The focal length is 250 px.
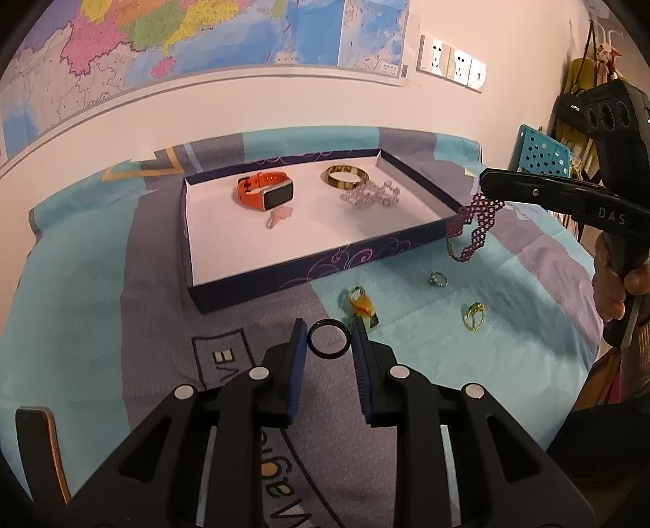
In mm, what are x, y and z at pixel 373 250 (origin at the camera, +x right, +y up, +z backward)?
(40, 10, -215)

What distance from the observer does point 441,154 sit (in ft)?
1.71

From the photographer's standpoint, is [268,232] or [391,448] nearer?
[391,448]

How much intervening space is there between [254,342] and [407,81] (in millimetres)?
516

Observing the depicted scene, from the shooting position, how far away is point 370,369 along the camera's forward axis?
82 mm

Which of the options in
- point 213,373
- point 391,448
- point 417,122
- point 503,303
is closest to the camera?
point 391,448

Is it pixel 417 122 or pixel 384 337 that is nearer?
pixel 384 337

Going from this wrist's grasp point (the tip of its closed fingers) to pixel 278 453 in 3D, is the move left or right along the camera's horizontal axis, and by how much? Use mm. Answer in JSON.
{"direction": "left", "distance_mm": 28}

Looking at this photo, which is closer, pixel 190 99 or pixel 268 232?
pixel 268 232

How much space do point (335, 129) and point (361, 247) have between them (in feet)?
0.97

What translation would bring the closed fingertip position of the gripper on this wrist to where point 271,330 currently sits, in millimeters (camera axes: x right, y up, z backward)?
(-39, -13, -39)

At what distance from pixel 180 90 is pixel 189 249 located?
0.27 m

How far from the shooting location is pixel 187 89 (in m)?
0.26

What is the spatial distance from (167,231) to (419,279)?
10.26 inches

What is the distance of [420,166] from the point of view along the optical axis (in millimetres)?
400

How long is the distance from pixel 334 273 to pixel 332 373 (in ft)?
0.28

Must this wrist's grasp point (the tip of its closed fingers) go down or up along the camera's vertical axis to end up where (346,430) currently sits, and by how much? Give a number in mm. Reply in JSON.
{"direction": "down", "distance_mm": 66}

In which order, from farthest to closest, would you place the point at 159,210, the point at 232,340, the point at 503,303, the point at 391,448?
the point at 159,210, the point at 503,303, the point at 232,340, the point at 391,448

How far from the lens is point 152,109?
0.812ft

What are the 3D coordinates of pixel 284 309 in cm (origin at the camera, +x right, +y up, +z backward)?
(-3.2, -3.6, -18.3)

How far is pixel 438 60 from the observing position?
35.8 cm

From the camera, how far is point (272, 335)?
0.17 meters

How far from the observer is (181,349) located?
0.15m

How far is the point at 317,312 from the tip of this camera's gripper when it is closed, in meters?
0.05

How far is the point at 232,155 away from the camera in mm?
345

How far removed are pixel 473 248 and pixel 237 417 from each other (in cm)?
18.6

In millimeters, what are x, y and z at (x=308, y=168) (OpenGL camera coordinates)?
(-25, 130, -330)
